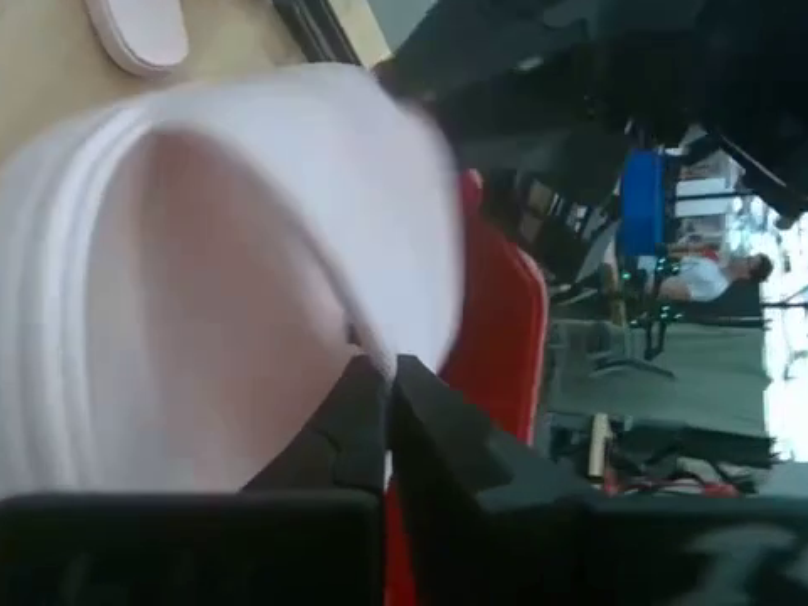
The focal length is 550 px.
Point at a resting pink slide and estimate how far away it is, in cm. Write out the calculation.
Pixel: (138, 24)
Endpoints: (100, 37), (186, 37)
Span in pixels = 186 - 100 = 86 px
Actual span ≈ 7.3 cm
Depth = focal length * actual span / span in pixels = 550 * 7.3 / 86 = 46.7 cm
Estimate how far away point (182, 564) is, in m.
0.036
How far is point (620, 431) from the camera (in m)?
3.595
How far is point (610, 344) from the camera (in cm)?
404.6
